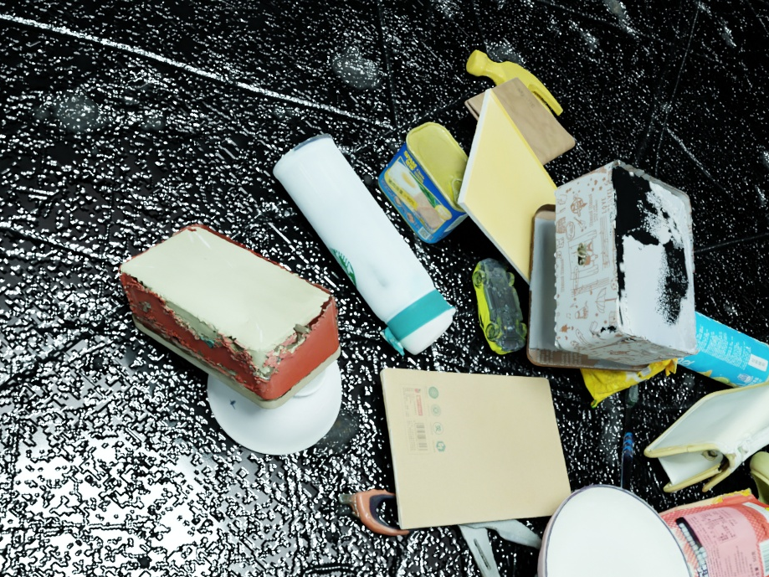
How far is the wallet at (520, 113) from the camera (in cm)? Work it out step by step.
Opposite edges: (480, 93), (552, 160)
Real size across the line of sight ≈ 11.7 cm
Size in the image = sqrt((552 - 480)^2 + (160 - 93)^2) = 98 px
Focal length ≈ 770 px
Depth = focal length * real size / size in the image = 770 * 11.7 / 98 = 91.9 cm
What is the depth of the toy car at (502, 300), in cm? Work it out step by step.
Opposite edges: (487, 258), (511, 352)
Real size across the line of sight ≈ 10.4 cm
Size in the image = sqrt((511 - 487)^2 + (352 - 258)^2) = 97 px
Depth = focal length * real size / size in the image = 770 * 10.4 / 97 = 82.6 cm
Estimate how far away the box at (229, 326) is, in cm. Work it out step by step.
Opposite edges: (137, 255), (324, 369)
Real size across the line of sight ≈ 17.2 cm
Size in the image = sqrt((324 - 137)^2 + (369 - 255)^2) = 219 px
Depth = focal length * real size / size in the image = 770 * 17.2 / 219 = 60.5 cm
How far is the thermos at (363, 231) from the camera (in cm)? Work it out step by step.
Opposite edges: (293, 148), (433, 342)
Real size across the line of sight ≈ 23.3 cm
Size in the image = sqrt((433 - 293)^2 + (342 - 148)^2) = 239 px
Depth = focal length * real size / size in the image = 770 * 23.3 / 239 = 75.1 cm
